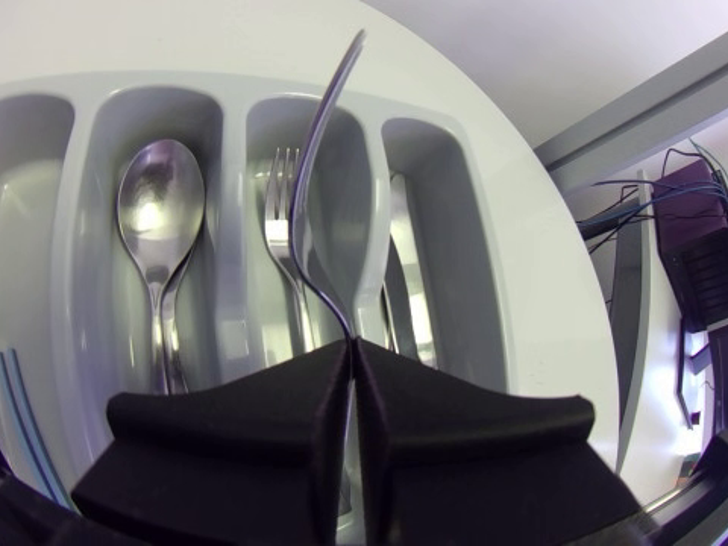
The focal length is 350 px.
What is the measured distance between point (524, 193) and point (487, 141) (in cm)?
6.2

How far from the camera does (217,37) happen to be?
0.19 m

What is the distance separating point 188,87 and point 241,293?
0.298 ft

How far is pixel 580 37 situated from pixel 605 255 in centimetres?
68.9

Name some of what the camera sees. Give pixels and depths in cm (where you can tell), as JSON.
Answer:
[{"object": "spoon", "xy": [160, 199], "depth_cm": 13.3}, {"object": "slim steel utensil", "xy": [301, 187]}]

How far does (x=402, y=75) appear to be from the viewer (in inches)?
10.59

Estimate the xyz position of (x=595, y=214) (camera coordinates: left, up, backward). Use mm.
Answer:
(-687, 164, -846)

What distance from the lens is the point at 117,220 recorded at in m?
0.13

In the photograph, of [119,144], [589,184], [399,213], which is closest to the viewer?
[119,144]

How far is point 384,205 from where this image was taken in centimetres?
15.5

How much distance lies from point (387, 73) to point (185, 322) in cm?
24.8

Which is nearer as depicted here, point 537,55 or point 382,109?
point 382,109

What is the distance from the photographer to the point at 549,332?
0.28m

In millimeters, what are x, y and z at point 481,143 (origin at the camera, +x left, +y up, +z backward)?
(-111, 121, -295)

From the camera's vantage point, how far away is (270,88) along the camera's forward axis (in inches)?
5.24

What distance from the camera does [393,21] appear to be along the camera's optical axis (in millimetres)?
292

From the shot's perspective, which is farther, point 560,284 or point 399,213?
point 560,284

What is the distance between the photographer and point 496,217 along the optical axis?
0.28 m
